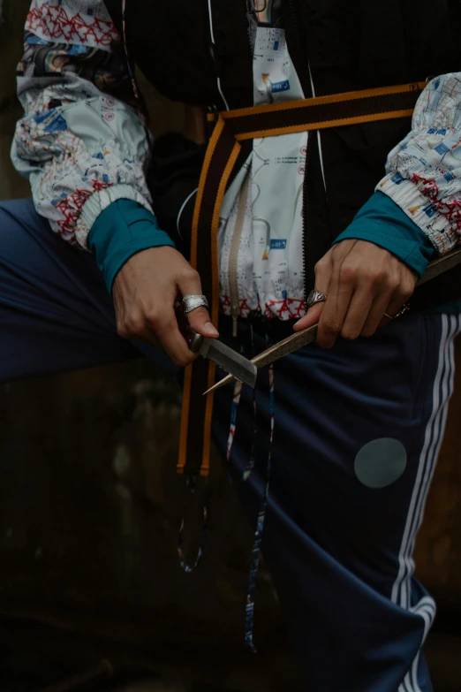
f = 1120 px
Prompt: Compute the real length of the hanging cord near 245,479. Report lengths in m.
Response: ~0.39 m

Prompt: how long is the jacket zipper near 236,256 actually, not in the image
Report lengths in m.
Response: ~0.18 m

